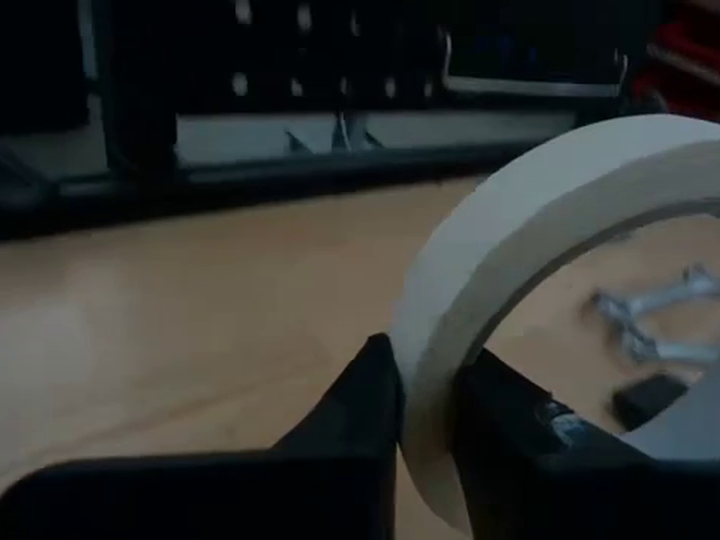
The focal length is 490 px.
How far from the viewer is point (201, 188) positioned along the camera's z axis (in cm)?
23.7

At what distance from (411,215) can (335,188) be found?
4.8 cm

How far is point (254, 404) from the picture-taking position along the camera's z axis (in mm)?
167

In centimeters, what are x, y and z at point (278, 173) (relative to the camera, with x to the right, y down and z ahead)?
(-4.3, -5.1, 26.1)

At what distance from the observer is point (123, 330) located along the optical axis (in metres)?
0.179

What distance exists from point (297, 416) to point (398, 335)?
89 millimetres

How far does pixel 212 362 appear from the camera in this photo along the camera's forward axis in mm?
177

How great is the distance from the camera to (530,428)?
6.4 cm

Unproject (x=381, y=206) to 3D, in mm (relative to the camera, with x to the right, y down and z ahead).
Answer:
(13, -38, 291)

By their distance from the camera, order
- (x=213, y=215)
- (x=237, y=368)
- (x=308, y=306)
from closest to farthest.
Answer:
(x=237, y=368) < (x=308, y=306) < (x=213, y=215)

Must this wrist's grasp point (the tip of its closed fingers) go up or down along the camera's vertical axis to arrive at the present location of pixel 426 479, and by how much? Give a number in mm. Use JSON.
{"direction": "down", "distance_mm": 20}

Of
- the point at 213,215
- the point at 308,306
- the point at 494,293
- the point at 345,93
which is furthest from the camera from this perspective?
the point at 345,93

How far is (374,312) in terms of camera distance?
0.711 feet

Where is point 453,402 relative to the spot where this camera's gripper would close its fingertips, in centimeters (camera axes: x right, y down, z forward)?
(0.2, 0.4, -2.1)

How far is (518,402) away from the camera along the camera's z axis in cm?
7.1

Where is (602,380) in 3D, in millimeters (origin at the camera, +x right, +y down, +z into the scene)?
(111, 50, 215)

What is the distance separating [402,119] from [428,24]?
0.183 ft

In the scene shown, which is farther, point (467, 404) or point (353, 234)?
point (353, 234)

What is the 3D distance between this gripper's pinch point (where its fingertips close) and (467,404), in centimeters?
2.7

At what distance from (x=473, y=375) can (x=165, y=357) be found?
127 millimetres

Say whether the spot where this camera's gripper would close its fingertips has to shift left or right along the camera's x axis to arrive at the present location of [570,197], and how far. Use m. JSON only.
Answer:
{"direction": "right", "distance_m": 0.018}

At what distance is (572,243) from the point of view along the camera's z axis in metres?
0.078

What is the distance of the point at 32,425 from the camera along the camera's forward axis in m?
0.145

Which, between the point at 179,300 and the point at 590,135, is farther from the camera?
the point at 179,300

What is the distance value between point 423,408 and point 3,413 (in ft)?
0.433

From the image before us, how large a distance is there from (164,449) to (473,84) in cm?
28.7

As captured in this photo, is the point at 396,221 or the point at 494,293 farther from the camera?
the point at 396,221
